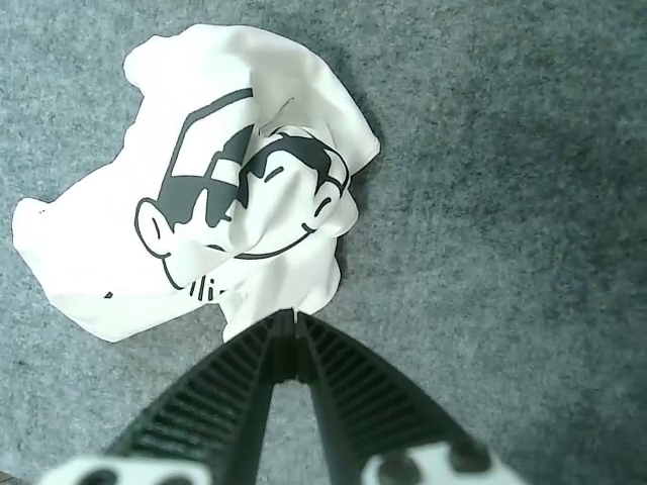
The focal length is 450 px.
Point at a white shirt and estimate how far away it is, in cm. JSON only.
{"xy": [202, 162], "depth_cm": 17.9}
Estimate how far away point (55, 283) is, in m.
0.24
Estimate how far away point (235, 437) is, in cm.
8.2
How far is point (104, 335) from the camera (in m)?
0.27
